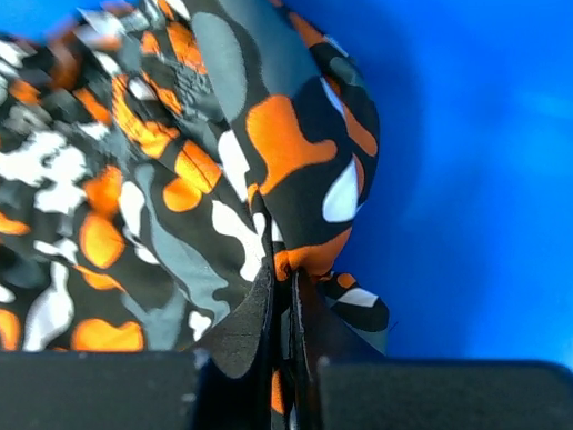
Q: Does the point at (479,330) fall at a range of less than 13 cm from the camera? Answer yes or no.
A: No.
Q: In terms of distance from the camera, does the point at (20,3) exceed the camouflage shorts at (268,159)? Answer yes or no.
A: Yes.
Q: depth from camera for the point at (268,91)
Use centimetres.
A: 13.5 cm.
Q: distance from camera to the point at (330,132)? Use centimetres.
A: 13.6 cm.
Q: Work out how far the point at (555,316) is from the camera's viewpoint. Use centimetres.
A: 15.9 cm.
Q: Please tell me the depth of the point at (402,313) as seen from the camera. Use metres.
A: 0.184 m.
